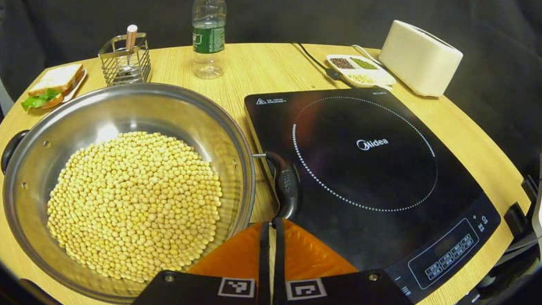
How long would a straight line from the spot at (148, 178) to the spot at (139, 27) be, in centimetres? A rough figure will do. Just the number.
57
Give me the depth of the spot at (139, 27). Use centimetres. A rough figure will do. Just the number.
47
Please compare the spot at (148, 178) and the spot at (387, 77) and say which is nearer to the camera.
spot at (148, 178)
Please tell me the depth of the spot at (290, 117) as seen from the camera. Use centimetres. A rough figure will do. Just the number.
27
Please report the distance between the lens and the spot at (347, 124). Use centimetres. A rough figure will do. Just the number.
27
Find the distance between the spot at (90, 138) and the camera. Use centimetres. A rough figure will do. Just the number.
22
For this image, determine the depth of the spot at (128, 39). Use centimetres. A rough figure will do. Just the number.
23
